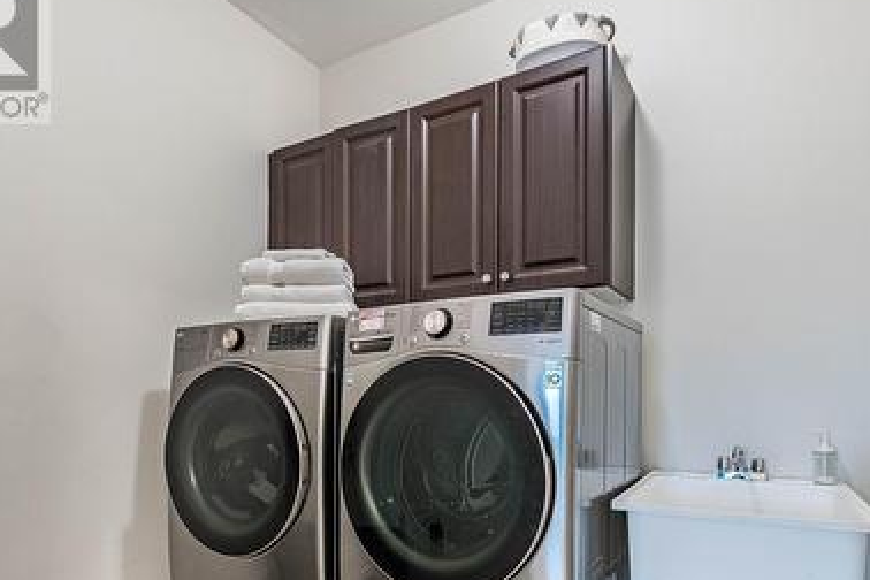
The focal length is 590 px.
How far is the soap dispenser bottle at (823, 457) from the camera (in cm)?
168.8
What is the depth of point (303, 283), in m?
1.880
